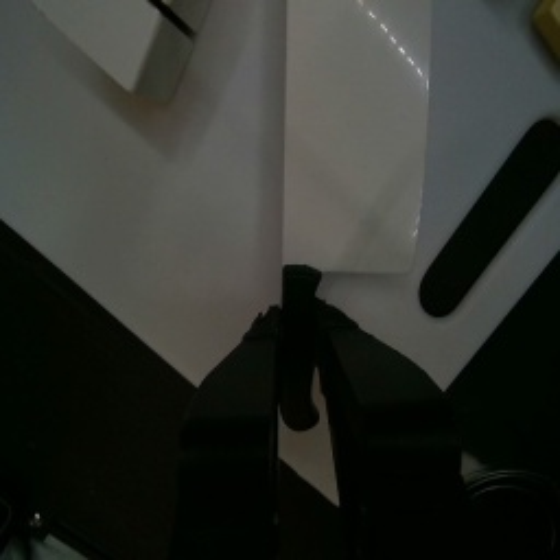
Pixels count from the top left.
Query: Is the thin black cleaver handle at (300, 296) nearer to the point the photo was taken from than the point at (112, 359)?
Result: Yes
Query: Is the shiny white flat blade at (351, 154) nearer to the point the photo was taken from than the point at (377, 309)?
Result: Yes
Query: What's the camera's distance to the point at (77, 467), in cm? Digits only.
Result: 19.5
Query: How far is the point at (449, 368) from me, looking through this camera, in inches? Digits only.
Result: 7.1
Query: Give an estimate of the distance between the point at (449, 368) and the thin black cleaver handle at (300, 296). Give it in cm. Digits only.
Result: 10.0
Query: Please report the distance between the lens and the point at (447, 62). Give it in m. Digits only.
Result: 0.147
